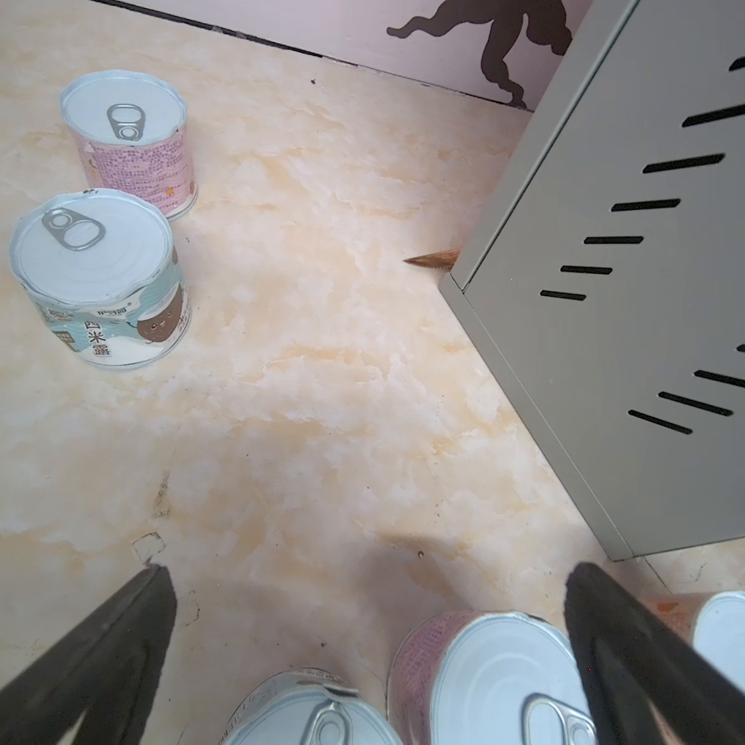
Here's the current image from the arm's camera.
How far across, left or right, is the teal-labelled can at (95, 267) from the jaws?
left by 135 millimeters
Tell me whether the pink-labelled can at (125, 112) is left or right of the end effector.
left
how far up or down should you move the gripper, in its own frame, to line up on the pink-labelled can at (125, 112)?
up by 97 millimeters
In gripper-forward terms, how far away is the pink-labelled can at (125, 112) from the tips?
about 246 millimeters
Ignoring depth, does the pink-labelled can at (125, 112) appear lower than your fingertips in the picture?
no
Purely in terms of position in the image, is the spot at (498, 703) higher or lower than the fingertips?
lower
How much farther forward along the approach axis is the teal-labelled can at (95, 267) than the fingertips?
about 147 millimeters
